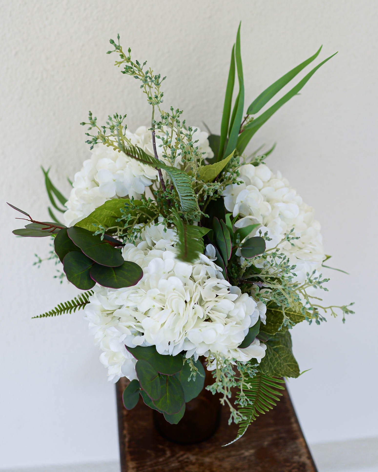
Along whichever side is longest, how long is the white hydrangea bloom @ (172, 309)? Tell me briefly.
I'd guess 16.8 cm.
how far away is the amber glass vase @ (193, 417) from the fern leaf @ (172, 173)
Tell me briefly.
~38.0 cm
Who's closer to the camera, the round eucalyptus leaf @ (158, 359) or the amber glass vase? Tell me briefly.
It's the round eucalyptus leaf.
